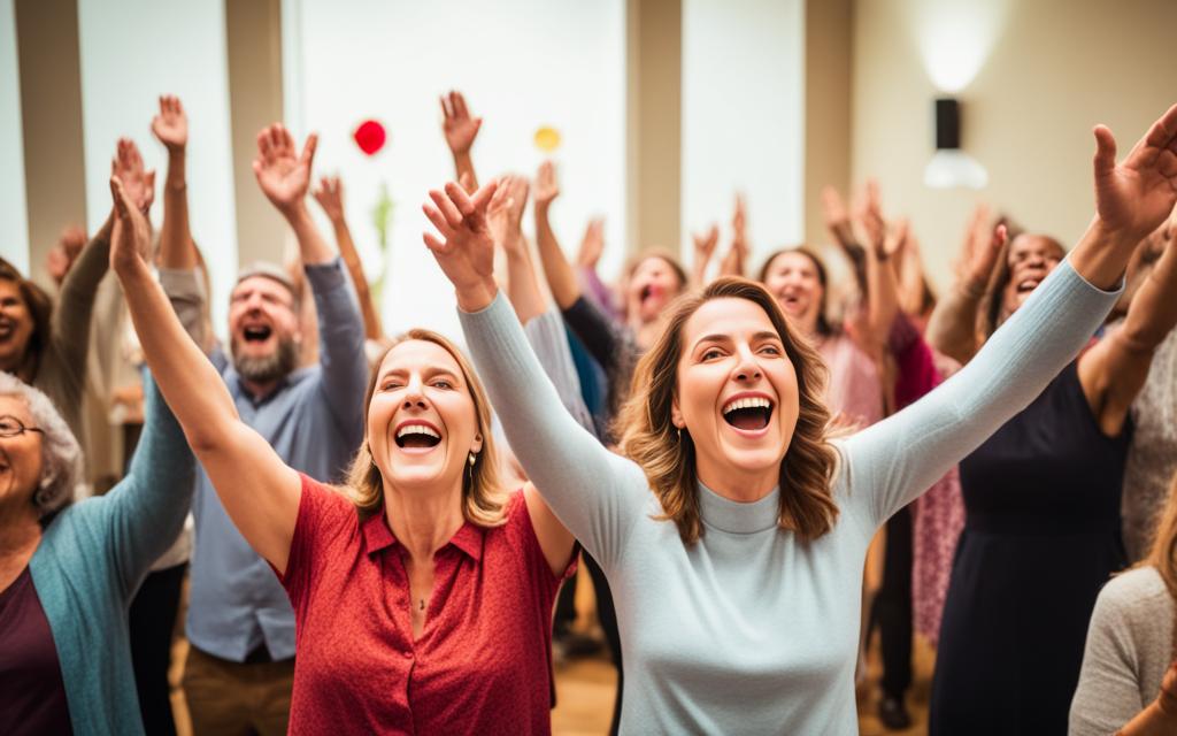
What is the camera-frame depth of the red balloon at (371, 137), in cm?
430.1
